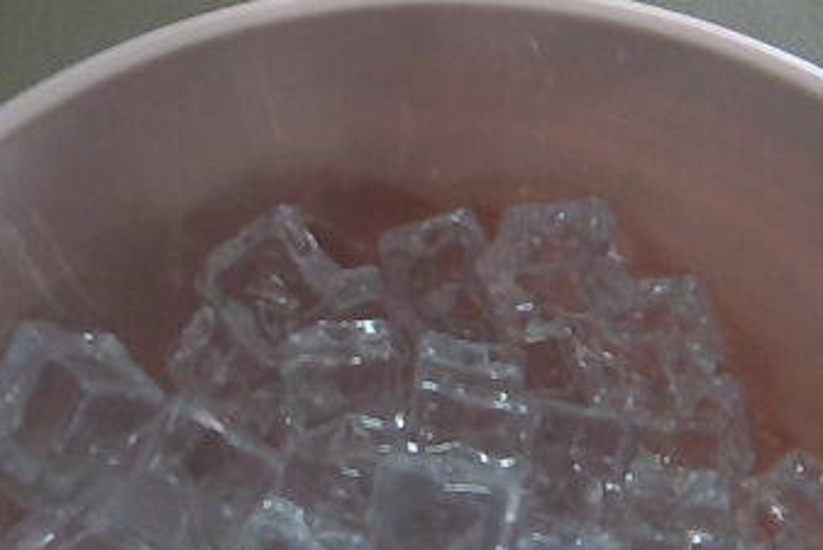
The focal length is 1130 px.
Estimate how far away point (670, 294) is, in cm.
19.7
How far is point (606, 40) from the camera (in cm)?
14.5
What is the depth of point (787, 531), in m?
0.192
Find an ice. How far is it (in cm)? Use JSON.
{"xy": [62, 407], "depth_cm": 19.2}
